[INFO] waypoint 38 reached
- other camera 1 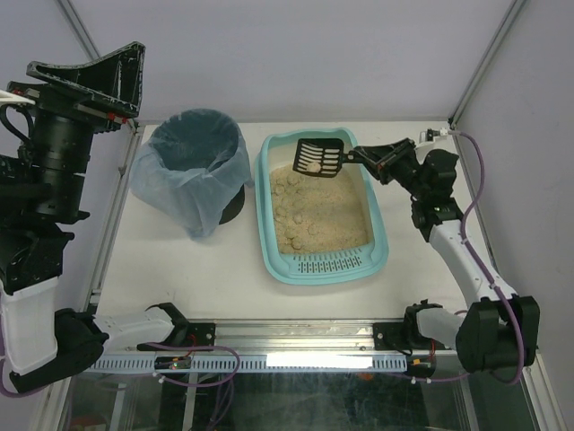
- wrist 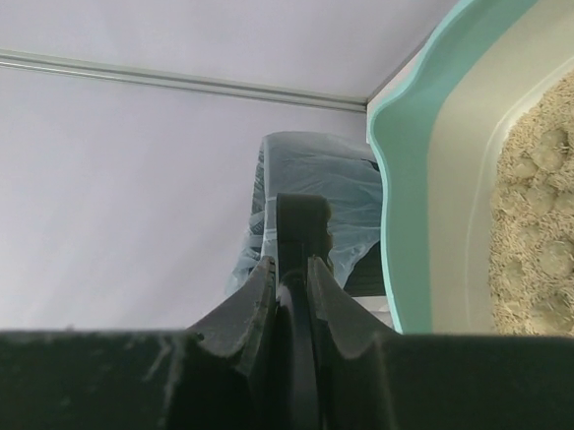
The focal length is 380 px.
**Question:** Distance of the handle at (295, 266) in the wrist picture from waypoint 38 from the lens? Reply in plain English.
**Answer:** I'd estimate 16.5 centimetres.

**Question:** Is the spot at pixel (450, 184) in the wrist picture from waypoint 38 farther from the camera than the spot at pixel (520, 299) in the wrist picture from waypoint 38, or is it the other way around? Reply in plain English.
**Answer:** The spot at pixel (450, 184) in the wrist picture from waypoint 38 lies farther out.

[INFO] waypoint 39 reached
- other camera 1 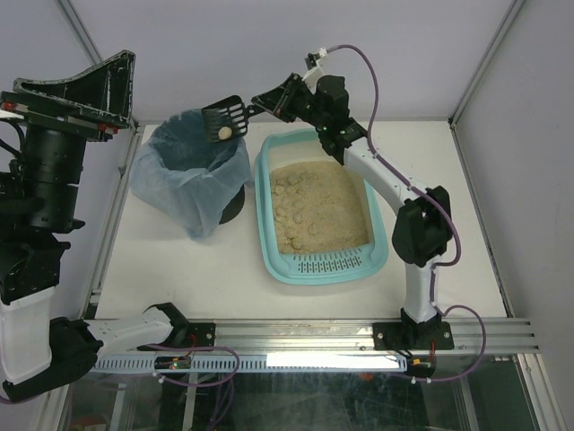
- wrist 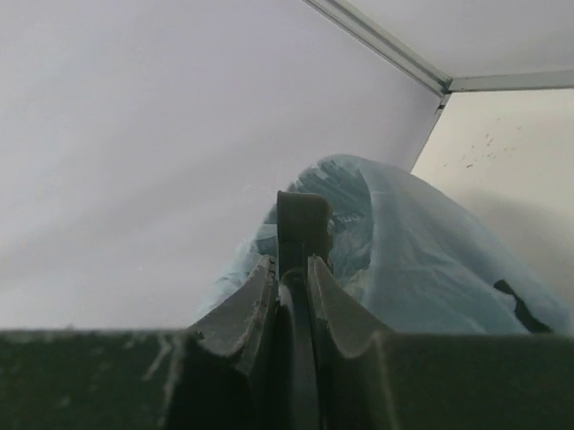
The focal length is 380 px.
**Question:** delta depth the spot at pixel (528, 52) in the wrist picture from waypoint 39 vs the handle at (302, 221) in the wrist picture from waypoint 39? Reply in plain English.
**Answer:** Approximately 31.2 centimetres.

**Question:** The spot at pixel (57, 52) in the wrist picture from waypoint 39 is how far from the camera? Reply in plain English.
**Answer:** Approximately 55.2 centimetres.

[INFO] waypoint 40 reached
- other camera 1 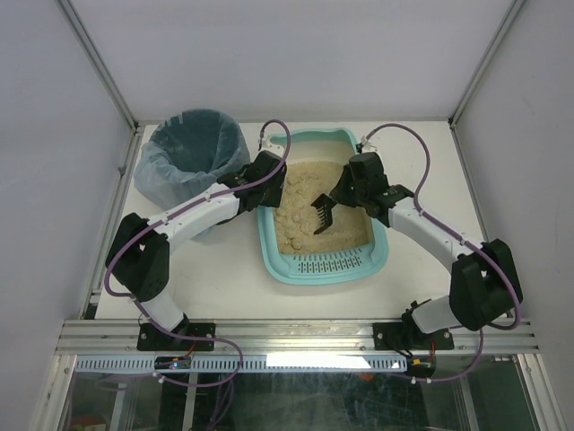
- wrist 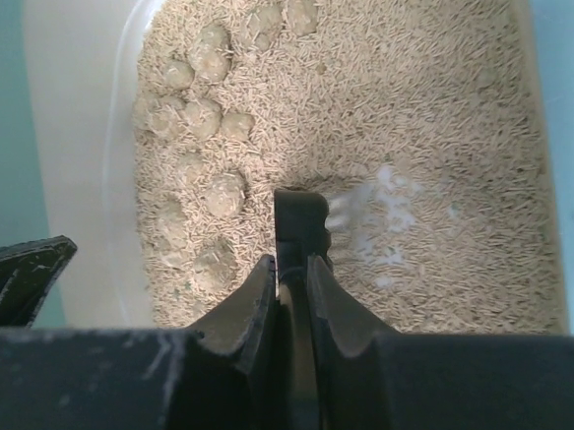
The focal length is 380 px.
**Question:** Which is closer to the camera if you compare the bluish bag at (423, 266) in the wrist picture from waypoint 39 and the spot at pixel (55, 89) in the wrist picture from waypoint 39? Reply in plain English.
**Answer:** Going with the bluish bag at (423, 266) in the wrist picture from waypoint 39.

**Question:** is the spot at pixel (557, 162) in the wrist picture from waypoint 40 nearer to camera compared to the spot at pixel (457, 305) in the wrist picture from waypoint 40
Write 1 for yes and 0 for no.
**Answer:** 1

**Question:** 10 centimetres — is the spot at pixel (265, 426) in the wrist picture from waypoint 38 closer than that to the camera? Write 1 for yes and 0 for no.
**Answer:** 1

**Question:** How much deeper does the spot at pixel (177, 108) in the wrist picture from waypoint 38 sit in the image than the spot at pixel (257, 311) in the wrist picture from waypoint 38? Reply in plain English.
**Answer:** It's 82.8 centimetres deeper.

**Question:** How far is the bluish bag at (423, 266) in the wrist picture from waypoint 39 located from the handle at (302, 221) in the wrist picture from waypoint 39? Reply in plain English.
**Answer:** I'd say 10.1 centimetres.

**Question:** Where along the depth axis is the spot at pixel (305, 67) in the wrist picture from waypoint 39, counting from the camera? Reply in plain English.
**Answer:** About 65.7 centimetres.

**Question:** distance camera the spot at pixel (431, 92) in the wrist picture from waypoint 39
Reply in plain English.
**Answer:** Roughly 73.5 centimetres from the viewpoint.

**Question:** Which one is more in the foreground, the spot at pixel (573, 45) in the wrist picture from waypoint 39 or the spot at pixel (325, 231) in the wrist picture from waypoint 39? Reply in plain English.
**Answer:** The closer one is the spot at pixel (325, 231) in the wrist picture from waypoint 39.

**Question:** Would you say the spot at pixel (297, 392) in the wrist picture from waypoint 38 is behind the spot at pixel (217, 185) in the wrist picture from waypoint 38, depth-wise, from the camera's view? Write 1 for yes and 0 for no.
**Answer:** 0

